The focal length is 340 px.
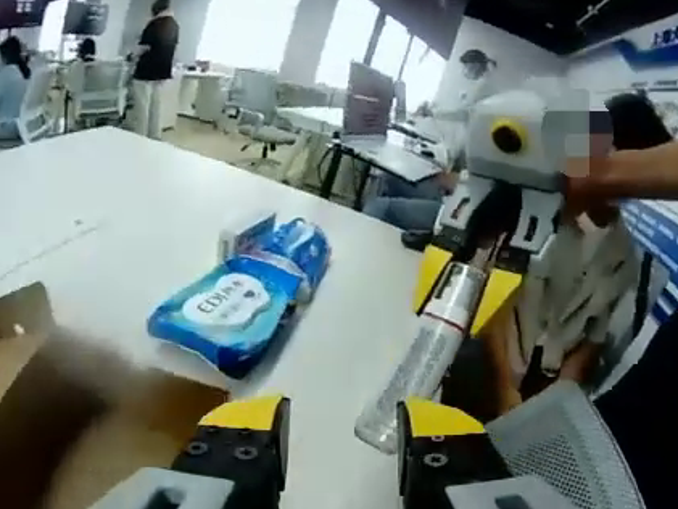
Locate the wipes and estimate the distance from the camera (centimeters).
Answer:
(240, 295), 36.4 centimeters

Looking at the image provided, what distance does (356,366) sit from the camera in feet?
1.245

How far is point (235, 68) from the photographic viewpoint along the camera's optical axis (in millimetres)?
3878

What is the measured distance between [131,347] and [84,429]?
0.113 m

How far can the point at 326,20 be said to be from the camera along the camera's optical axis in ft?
11.666

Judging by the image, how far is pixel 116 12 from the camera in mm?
3393

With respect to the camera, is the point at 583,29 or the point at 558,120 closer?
the point at 558,120

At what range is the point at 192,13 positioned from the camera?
3659 mm

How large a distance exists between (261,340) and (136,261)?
0.793 ft

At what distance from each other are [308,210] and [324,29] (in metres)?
3.985

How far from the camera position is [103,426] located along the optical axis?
0.213 metres

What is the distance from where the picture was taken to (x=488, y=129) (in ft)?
0.697

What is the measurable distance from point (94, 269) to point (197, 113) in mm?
4094

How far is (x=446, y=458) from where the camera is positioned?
0.233 feet

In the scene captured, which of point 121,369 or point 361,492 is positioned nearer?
point 121,369

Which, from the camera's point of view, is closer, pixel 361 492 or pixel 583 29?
pixel 361 492

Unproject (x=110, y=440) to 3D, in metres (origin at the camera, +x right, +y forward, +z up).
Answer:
(-0.191, 0.205, -0.158)

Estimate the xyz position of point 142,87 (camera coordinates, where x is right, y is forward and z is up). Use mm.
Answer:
(-1885, 2552, 1566)
